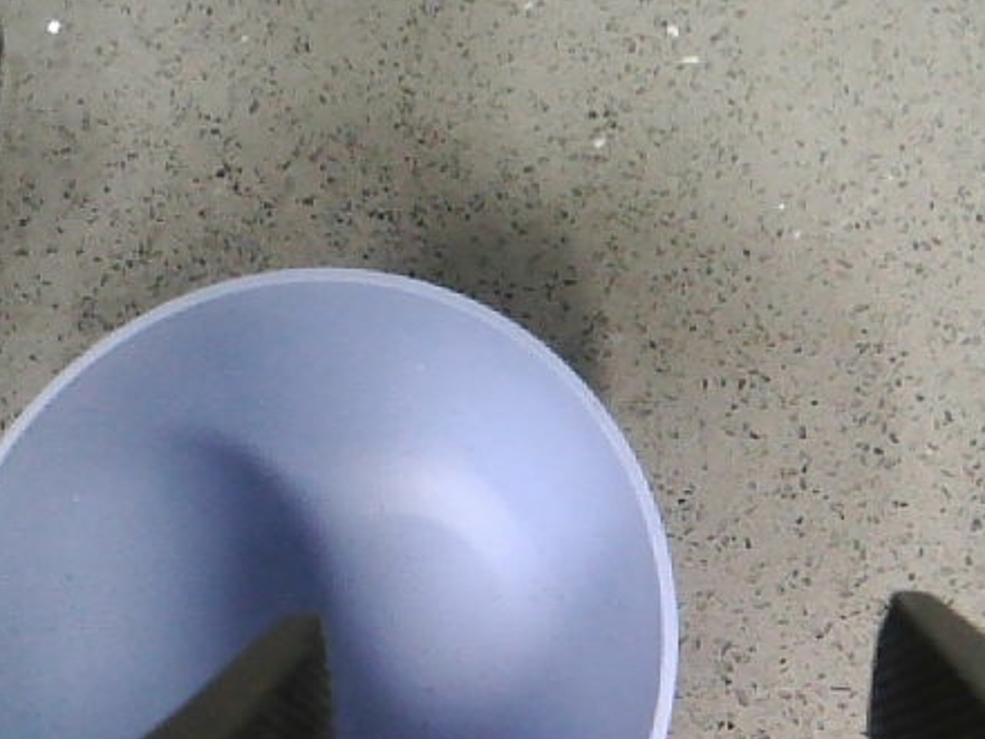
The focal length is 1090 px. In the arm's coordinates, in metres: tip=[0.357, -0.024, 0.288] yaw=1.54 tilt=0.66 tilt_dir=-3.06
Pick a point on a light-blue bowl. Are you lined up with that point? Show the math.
Light-blue bowl: at (354, 446)
Where the gripper would land if lowered straight down: (658, 701)
Gap right in the image ~ -0.076 m
Gap up in the image ~ 0.065 m
Image right, in the arm's axes = (cos(yaw), sin(yaw)) = (cos(1.54), sin(1.54)) = (0.031, 1.000)
Image up, in the arm's axes = (-sin(yaw), cos(yaw)) = (-1.000, 0.031)
Move = gap right * image right + gap up * image up = -0.076 * (0.031, 1.000) + 0.065 * (-1.000, 0.031) = (-0.067, -0.074) m
Goal = tip + move = (0.357, -0.024) + (-0.067, -0.074) = (0.290, -0.098) m
Length of the move = sqrt((-0.067)**2 + (-0.074)**2) = 0.100 m
Lined up (within 0.02 m)? 0.100 >= 0.02, so no
